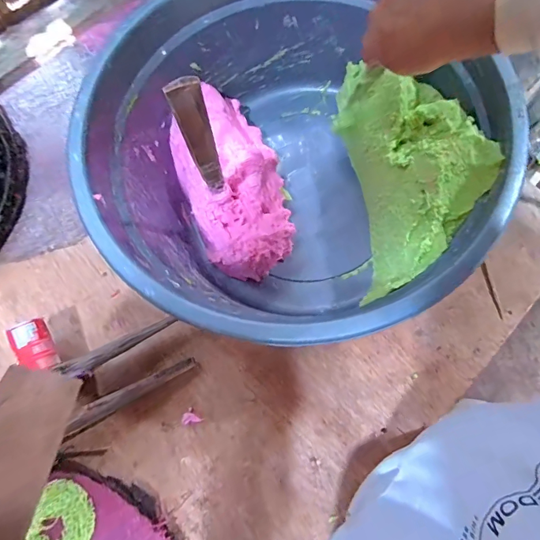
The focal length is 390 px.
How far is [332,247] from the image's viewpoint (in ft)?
1.62

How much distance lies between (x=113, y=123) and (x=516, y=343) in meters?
1.36

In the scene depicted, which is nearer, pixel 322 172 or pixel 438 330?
pixel 438 330

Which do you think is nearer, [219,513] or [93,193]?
[93,193]

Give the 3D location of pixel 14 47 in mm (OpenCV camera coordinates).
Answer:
(-416, -376, 692)

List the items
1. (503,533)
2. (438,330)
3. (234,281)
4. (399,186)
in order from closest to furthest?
(503,533) < (399,186) < (438,330) < (234,281)

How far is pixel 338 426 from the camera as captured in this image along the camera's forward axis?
43.5cm

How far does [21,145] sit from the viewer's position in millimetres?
585

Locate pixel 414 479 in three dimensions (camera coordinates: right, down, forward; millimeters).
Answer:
(110, 154, 286)

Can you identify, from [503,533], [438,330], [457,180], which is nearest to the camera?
[503,533]

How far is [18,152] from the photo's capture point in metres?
0.58

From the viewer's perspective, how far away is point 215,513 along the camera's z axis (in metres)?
0.43

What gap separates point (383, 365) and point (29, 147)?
56.1cm

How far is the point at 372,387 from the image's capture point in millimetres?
439

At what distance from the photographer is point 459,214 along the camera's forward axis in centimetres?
35.2

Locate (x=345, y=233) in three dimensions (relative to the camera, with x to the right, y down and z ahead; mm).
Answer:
(104, -49, 497)

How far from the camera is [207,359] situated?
18.77 inches

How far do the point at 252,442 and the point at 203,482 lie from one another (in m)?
0.06

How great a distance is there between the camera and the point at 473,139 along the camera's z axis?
1.115 feet

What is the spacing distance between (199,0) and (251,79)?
4.99 inches

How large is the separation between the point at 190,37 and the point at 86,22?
1.185 feet

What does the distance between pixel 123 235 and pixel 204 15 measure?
0.879ft
